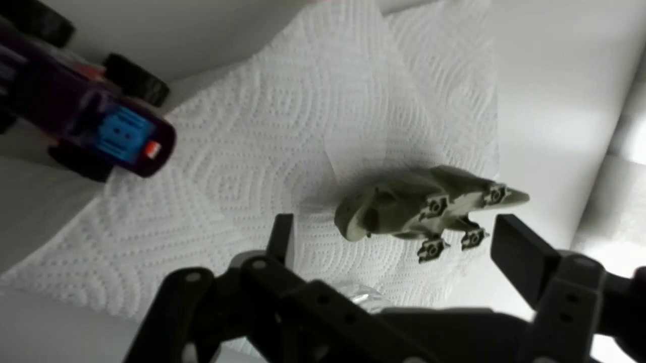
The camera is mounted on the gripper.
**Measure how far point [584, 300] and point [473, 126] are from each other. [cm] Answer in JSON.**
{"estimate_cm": 22.6}

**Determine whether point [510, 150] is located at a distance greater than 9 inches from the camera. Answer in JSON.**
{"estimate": true}

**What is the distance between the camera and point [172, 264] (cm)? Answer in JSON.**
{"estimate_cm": 17.2}

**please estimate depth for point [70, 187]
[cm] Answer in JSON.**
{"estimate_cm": 15.2}

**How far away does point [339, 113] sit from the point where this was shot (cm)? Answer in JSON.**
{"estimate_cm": 21.6}

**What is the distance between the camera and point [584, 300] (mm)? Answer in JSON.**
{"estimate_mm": 90}

